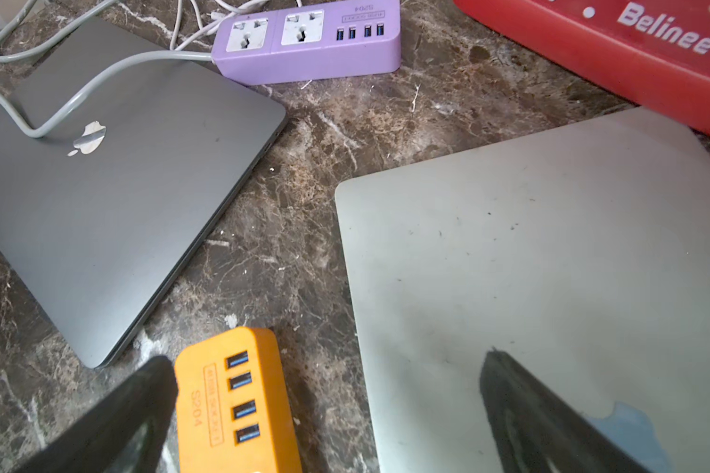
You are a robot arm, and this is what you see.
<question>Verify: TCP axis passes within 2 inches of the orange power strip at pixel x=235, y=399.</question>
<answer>no</answer>
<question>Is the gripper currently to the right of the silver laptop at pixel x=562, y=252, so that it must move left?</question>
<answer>no</answer>
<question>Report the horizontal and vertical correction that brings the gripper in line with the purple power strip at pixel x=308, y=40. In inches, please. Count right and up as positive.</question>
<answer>[-0.7, 2.9]</answer>
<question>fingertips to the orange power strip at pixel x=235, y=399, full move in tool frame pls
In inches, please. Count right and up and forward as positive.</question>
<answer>[-1.9, -2.8, 1.4]</answer>
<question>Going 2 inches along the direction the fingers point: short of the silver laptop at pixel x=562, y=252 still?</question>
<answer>yes</answer>
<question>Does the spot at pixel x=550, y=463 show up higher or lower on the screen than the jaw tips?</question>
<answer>lower</answer>
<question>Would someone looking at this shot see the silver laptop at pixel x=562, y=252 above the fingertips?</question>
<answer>yes</answer>
